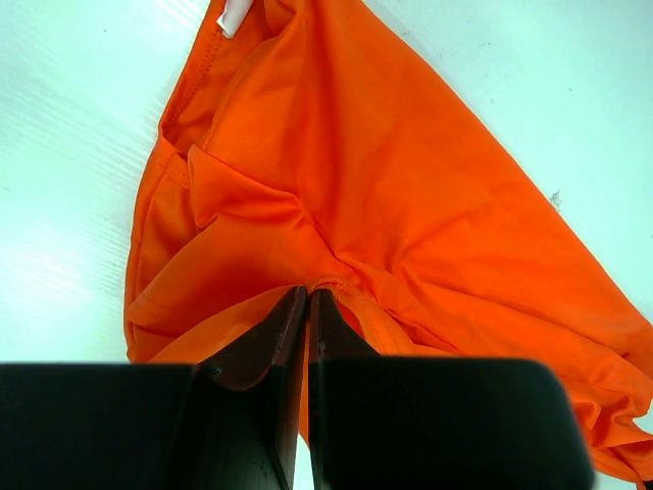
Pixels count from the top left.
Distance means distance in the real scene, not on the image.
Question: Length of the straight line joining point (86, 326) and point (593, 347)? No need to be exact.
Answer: about 0.43 meters

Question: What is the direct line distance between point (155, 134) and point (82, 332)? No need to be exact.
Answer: about 0.14 meters

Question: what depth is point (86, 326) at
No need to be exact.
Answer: about 0.26 meters

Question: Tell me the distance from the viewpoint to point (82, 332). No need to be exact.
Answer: about 0.26 meters

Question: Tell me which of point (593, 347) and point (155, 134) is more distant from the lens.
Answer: point (593, 347)

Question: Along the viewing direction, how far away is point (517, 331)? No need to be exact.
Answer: about 0.34 meters

